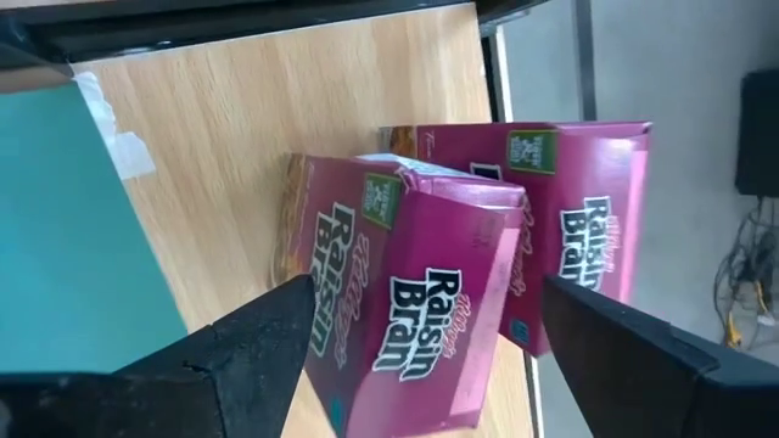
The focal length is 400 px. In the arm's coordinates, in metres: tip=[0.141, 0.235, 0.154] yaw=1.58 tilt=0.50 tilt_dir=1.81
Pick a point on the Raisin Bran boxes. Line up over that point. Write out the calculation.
Raisin Bran boxes: at (457, 286)
Going straight down, the gripper lands at: (429, 291)
Error right in the picture ≈ 0.001 m
Error up in the picture ≈ 0.006 m
Picture right, in the arm's axes = (cos(yaw), sin(yaw)) = (cos(1.58), sin(1.58)) = (-0.009, 1.000)
Picture up, in the arm's axes = (-sin(yaw), cos(yaw)) = (-1.000, -0.009)
Move = error right · picture right + error up · picture up = 0.001 · (-0.009, 1.000) + 0.006 · (-1.000, -0.009) = (-0.006, 0.001) m
Target = tip + move = (0.141, 0.235) + (-0.006, 0.001) = (0.135, 0.236) m
Distance to move = √((-0.006)² + 0.001²) = 0.006 m
Already lined up (within 0.02 m)? 0.006 < 0.02, so yes
